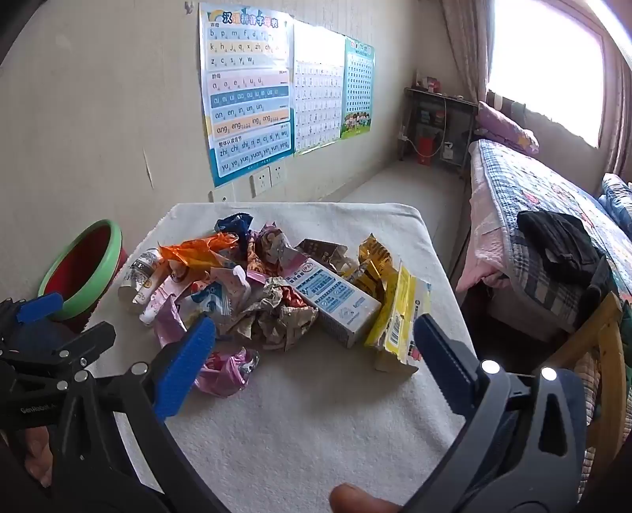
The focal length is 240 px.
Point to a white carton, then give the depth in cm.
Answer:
(336,302), 25.3 cm

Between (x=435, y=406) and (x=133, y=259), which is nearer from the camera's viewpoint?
(x=435, y=406)

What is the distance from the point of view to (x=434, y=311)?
28.4 cm

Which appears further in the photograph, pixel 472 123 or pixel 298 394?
pixel 472 123

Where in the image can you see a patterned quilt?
[535,187]

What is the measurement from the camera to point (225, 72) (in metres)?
0.532

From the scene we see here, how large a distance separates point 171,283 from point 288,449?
0.241m

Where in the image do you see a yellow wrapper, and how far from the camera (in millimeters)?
(399, 328), 222 millimeters

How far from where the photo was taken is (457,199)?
5.084 feet

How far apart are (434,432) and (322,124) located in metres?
1.138

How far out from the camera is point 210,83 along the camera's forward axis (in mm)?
514

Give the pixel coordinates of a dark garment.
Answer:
[561,241]

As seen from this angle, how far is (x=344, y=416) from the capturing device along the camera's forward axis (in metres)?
0.189

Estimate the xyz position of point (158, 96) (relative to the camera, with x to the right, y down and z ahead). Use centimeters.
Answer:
(-38.0, -36.9, 41.4)

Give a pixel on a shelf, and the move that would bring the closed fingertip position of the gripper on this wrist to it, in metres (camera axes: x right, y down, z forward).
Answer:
(439,126), offset (1.211, -1.209, 1.797)

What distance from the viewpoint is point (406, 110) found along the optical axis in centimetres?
192.3

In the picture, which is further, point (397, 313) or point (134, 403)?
point (397, 313)

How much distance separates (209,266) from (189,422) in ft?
0.651

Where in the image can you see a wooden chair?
[604, 355]

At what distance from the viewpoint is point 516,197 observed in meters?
0.491

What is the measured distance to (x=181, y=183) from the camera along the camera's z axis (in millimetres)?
590

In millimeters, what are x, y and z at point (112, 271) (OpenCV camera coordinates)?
(-331, 39, 297)

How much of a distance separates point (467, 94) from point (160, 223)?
102.31 inches
